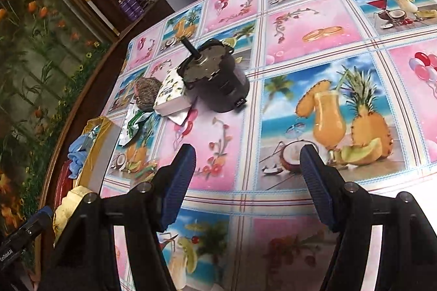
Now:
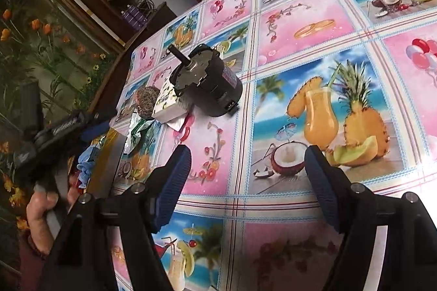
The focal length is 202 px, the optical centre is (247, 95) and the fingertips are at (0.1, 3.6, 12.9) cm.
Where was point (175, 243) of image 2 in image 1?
[176, 239]
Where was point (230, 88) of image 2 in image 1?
[239, 85]
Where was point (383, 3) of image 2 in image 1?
[389, 16]
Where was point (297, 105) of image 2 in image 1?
[306, 105]
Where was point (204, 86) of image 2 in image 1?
[215, 81]
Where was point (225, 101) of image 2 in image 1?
[234, 97]
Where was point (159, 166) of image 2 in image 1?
[163, 163]
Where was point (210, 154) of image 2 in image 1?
[215, 150]
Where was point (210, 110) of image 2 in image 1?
[216, 105]
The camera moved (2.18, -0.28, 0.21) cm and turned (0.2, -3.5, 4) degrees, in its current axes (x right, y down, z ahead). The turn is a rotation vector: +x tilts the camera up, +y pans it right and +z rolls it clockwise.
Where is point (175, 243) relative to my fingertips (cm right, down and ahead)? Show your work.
Match in image 1: (176, 239)
Lens distortion: too large to triangulate
Estimated depth ≈ 15.4 cm
Right of the camera ≈ -7.3 cm
Down from the camera ≈ 15.2 cm
From the fingertips = (right, down, depth) - fingertips = (-7.3, 15.2, 15.4) - (0.1, 3.6, 12.9) = (-7.4, 11.6, 2.5) cm
Would closing now pinch that exact spot? no
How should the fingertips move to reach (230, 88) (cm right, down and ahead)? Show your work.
Match in image 1: (239, 85)
Lens distortion: small
Corrected for the turn = (239, 85) rotated by (-0.2, 3.5, -4) degrees = (251, 86)
Disparity in x = 251 - 230 = 21 px
Pixels from centre = 251 - 247 = 4 px
Depth = (focal length · move right - pixels from centre · move ahead) / disparity = (202 · 2.18 - 4 · 0.21) / 21 = (440.36 - 0.84) / 21 = 439.52 / 21 = 20.9 cm
Right of the camera = (x - centre x) · depth / focal length = (230 - 247) · 20.9 / 202 = -1.8 cm
Down from the camera = (y - centre y) · depth / focal length = (88 - 95) · 20.9 / 202 = -0.7 cm
From the fingertips = (right, down, depth) - fingertips = (-1.8, -0.7, 20.9) - (0.1, 3.6, 12.9) = (-1.9, -4.3, 8.0) cm
Would closing now pinch that exact spot? no
